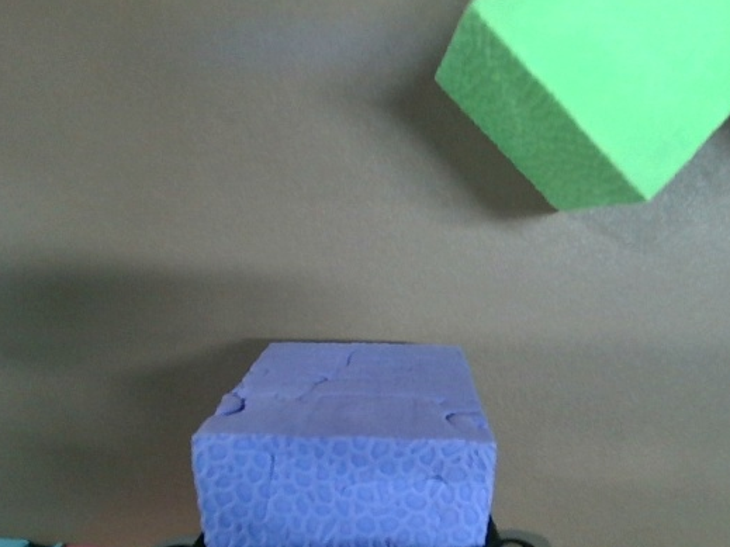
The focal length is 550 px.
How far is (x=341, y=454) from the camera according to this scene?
10.0 cm

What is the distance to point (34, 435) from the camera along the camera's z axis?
0.630ft

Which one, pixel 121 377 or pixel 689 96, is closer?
pixel 689 96

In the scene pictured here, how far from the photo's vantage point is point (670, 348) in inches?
7.22

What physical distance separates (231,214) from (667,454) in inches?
6.88

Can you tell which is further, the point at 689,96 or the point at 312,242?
the point at 312,242

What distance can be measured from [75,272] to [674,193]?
0.204m

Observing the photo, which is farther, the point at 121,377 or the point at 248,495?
the point at 121,377

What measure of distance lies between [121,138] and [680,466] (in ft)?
0.735

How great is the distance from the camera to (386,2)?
0.177 meters

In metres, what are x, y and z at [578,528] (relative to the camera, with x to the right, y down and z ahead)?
(0.078, 0.093, 0.189)

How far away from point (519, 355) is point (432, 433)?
9.3cm

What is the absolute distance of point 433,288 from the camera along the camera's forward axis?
0.183m

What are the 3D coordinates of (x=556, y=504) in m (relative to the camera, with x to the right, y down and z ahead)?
(0.069, 0.083, 0.189)

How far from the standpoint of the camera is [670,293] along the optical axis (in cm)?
18.2

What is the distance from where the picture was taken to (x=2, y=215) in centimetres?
18.7

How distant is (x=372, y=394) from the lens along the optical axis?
12.4 cm

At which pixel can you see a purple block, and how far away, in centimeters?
[345,446], 10.0 centimeters
